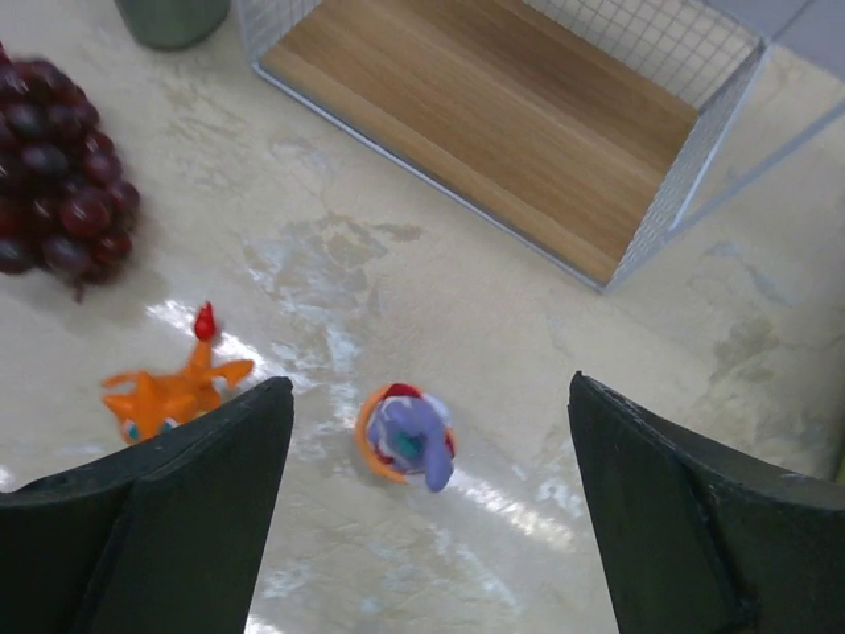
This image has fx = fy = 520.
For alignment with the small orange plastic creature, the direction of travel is left.
